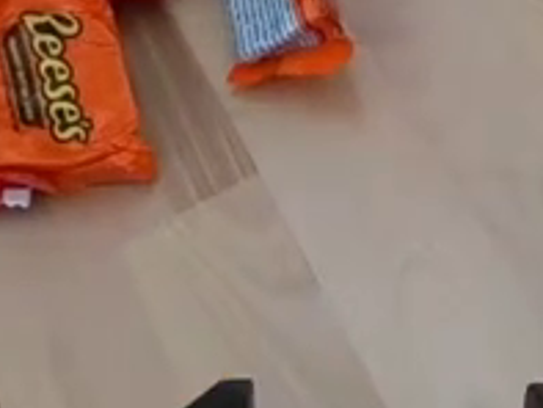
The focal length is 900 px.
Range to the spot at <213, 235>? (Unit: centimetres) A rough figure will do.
Around 25 centimetres
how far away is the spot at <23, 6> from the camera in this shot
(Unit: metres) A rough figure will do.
Around 0.27 metres
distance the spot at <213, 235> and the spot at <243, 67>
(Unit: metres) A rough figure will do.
Around 0.05 metres
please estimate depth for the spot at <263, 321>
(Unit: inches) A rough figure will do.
Around 9 inches
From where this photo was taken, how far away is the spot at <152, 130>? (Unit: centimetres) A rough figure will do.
Around 27 centimetres
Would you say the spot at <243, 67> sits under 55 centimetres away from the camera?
Yes
